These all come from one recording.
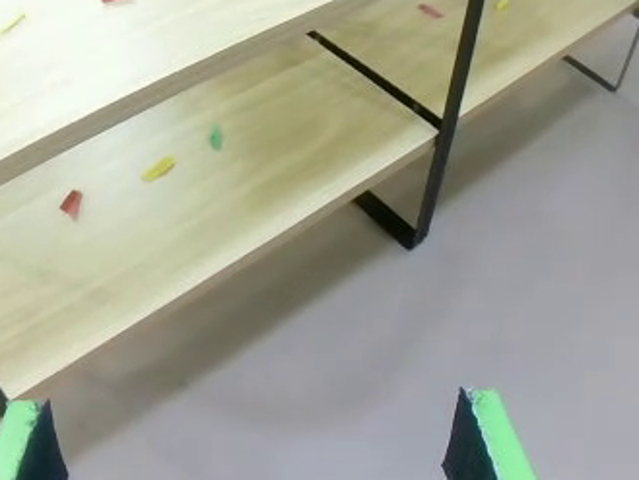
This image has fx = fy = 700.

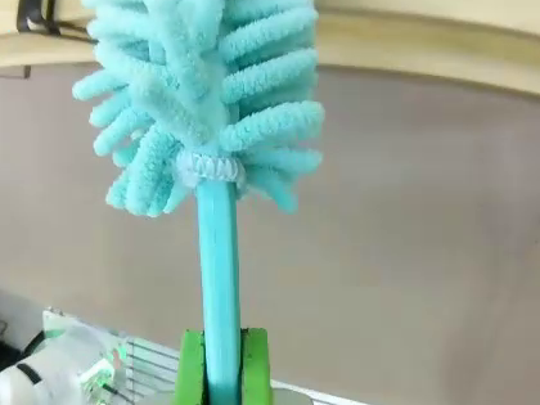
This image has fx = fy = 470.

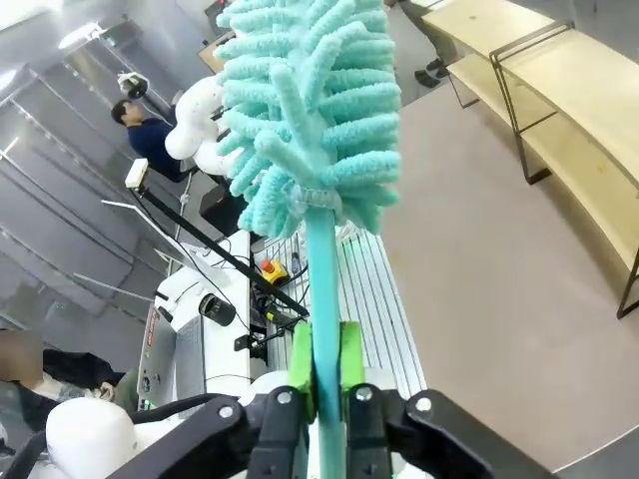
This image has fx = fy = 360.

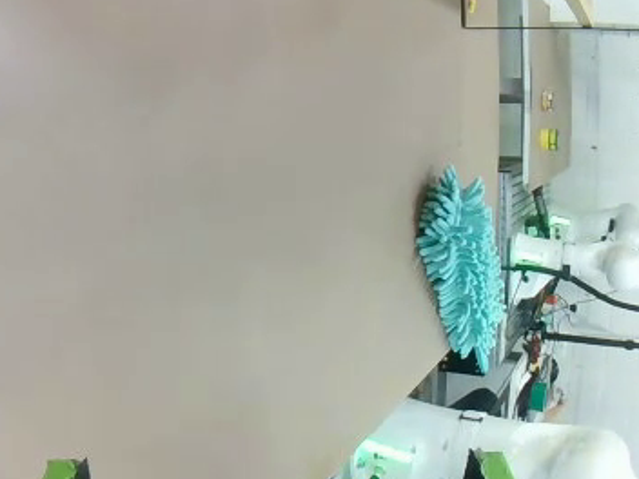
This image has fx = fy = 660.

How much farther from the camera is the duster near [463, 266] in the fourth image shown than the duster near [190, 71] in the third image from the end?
23.8 inches
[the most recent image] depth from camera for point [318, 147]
18.3 inches
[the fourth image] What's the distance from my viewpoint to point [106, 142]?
11.2 inches
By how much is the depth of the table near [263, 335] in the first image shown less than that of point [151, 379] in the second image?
9.9 inches
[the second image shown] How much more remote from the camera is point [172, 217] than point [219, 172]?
20.9 inches
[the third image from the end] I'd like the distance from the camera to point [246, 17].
4.7 inches
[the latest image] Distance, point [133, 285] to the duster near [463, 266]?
18.8 inches
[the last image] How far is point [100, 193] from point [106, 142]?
0.9 inches
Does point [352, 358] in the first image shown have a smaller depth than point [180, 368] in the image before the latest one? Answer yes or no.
yes
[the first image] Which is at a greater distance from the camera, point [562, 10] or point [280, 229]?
point [562, 10]
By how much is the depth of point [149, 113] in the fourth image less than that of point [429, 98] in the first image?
11.7 inches
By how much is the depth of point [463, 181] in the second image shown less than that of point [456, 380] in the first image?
4.2 inches
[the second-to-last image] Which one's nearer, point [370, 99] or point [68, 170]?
point [370, 99]
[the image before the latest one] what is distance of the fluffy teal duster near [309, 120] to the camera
4.2 inches
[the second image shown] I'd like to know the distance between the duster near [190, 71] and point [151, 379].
35.4 inches
